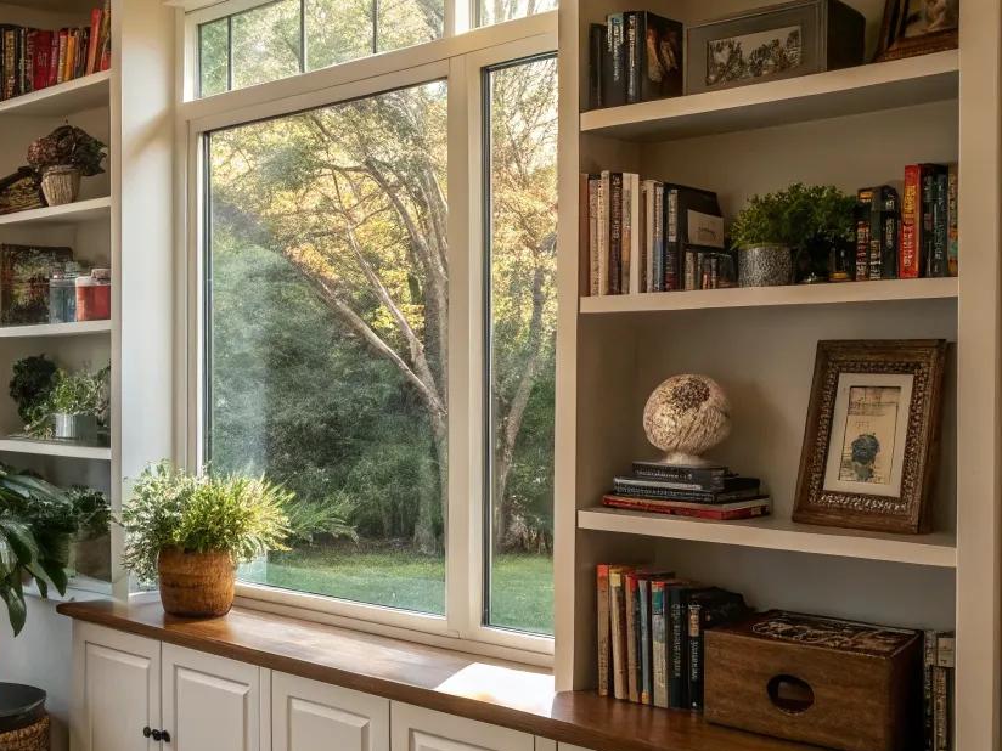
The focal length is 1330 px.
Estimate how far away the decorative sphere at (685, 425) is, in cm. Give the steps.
Opposite edges: (685, 373), (685, 465)
Physical size ≈ 18.4 cm
Size in the image = 465 - 373 = 92 px
Depth = focal length · physical size / size in the image = 1330 · 18.4 / 92 = 266.0 cm
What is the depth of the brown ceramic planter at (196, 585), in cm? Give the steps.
Opposite edges: (157, 582), (236, 582)
Physical size ≈ 21.6 cm
Size in the image = 236 - 157 = 79 px
Depth = focal length · physical size / size in the image = 1330 · 21.6 / 79 = 363.6 cm
